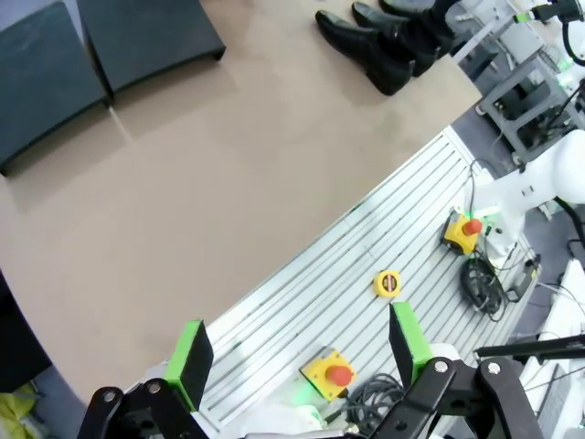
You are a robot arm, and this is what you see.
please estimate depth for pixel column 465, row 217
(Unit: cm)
Approx. 77.9 cm.
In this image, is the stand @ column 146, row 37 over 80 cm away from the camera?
No.
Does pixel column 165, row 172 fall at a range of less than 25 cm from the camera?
No.
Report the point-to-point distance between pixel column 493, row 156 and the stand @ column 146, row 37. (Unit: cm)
Approx. 253.4 cm.
